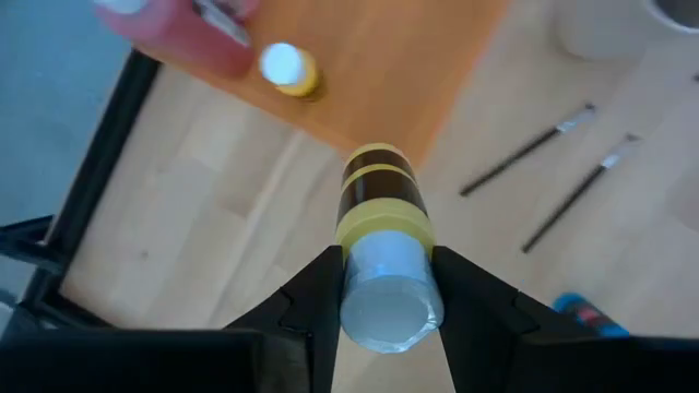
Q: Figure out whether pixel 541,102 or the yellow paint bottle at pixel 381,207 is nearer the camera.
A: The yellow paint bottle at pixel 381,207.
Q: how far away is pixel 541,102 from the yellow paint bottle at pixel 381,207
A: 11.1 inches.
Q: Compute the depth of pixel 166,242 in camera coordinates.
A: 14.7 inches.
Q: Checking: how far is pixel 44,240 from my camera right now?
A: 14.6 inches.
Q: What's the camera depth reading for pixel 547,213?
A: 13.2 inches.
